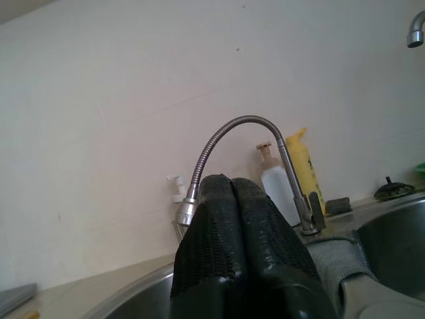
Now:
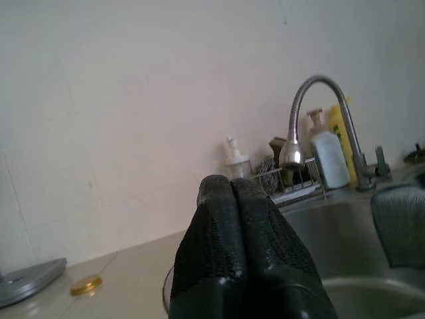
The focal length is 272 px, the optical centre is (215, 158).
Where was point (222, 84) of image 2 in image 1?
[175, 118]
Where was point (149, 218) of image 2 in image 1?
[109, 249]
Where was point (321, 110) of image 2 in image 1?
[270, 143]
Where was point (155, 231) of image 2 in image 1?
[115, 261]
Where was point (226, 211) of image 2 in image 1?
on the gripper
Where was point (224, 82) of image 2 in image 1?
[177, 116]
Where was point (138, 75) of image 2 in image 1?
[99, 114]
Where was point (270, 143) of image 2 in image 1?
hidden
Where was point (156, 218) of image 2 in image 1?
[115, 249]
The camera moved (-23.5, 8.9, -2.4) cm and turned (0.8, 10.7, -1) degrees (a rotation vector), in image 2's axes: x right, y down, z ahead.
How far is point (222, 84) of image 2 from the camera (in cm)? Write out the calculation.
Same point in image 1: (175, 118)
Lens distortion: small
With the camera's turn undone = (175, 118) rotated by (-0.8, -10.7, 1) degrees = (122, 119)
Parallax in x = 122 - 222 = -100 px
Pixels from centre = 122 - 215 = -93 px
Depth = (focal length × move right - pixels from centre × move ahead) / parallax = (272 × (-23.5) - (-93) × (-2.4)) / (-100) = (-6392 - 223.2) / (-100) = -6615.2 / (-100) = 66.2 cm
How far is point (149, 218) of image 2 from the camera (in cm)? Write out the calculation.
Same point in image 1: (109, 249)
Lens distortion: small
With the camera's turn undone = (109, 249) rotated by (-0.8, -10.7, 1) degrees = (42, 260)
Parallax in x = 42 - 149 = -107 px
Pixels from centre = 42 - 215 = -173 px
Depth = (focal length × move right - pixels from centre × move ahead) / parallax = (272 × (-23.5) - (-173) × (-2.4)) / (-107) = (-6392 - 415.2) / (-107) = -6807.2 / (-107) = 63.6 cm
